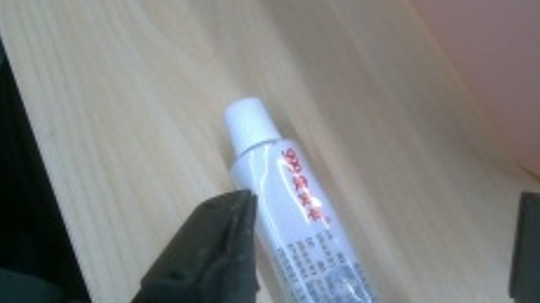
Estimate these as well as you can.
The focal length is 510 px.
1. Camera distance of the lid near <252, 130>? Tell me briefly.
Roughly 14 cm.
